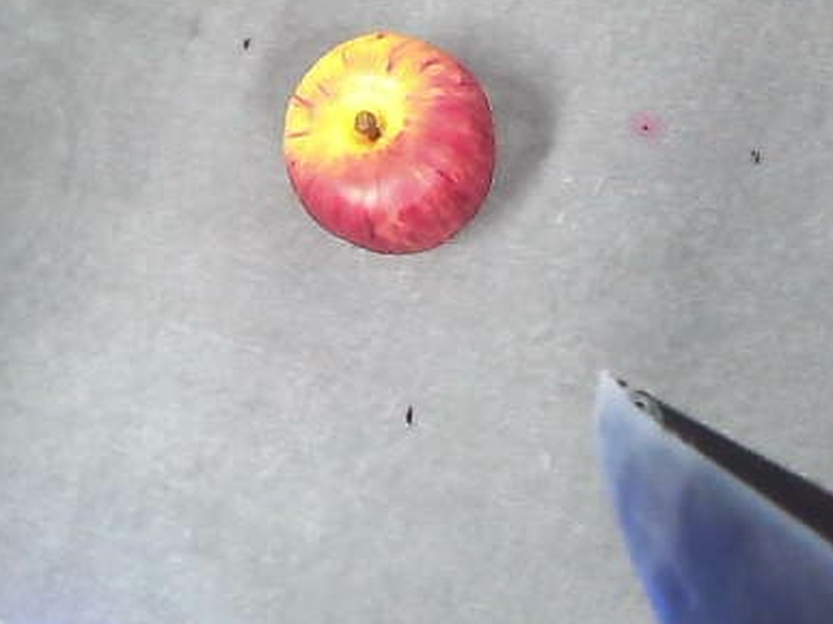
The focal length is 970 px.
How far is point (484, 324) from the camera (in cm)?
34.3
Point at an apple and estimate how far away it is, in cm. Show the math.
Location: (389, 145)
Endpoints: (390, 33), (390, 253)
Apparent span = 253 - 33 = 220 px
Real span ≈ 7.2 cm
Depth = focal length × real span / apparent span = 970 × 7.2 / 220 = 31.7 cm
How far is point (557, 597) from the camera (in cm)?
31.0
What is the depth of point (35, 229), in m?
0.40
